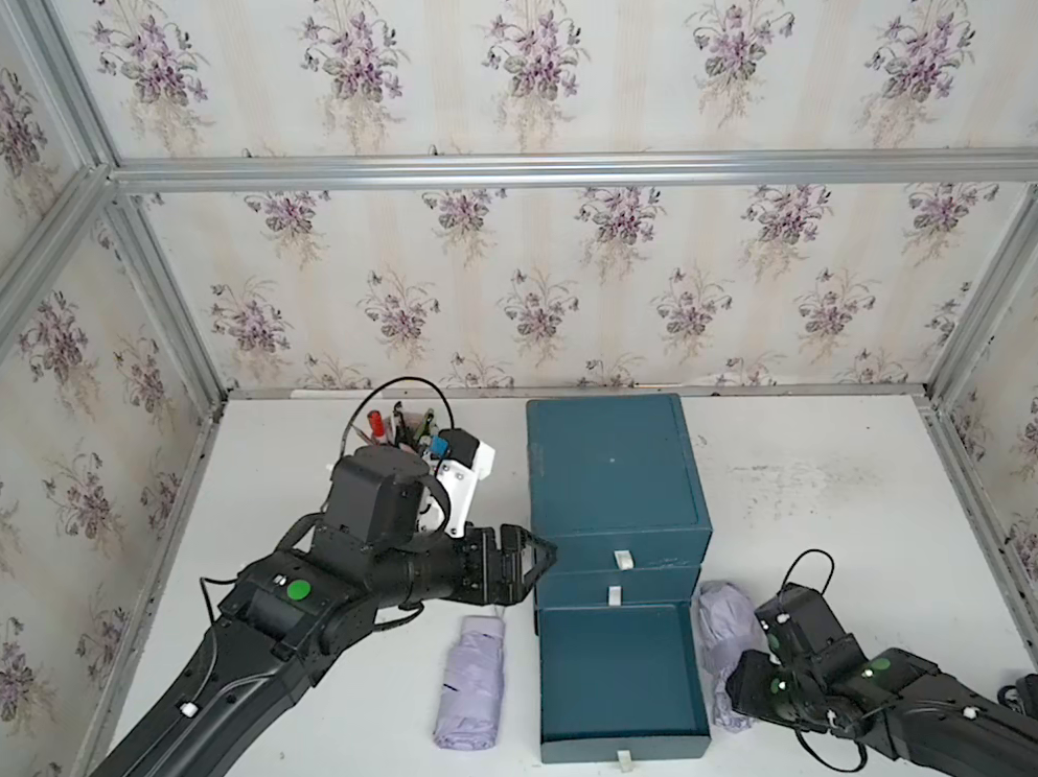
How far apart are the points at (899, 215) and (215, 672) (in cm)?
101.6
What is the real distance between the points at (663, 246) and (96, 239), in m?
0.75
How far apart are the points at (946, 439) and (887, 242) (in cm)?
34.8
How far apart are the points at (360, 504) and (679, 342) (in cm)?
78.8
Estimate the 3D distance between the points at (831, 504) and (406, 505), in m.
0.74
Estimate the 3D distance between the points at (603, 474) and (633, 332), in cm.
43.2
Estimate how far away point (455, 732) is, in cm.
84.8
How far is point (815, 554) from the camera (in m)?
0.72
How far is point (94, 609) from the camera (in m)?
0.96
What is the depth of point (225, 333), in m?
1.18
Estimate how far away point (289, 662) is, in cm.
47.9
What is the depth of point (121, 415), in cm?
103.2
